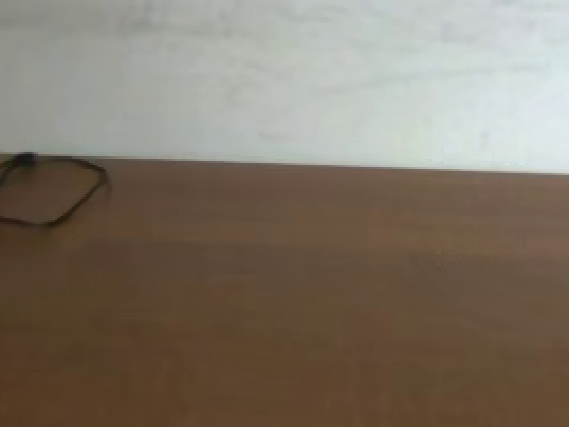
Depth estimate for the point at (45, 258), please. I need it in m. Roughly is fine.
That's 0.47 m.

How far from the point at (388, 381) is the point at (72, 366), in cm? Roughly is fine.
Looks like 17 cm.

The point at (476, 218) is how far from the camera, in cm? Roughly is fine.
I'd say 54 cm.

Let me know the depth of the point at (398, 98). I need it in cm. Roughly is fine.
Estimated at 60 cm.

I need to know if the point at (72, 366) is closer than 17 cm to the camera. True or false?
false

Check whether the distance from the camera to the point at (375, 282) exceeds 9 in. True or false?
true

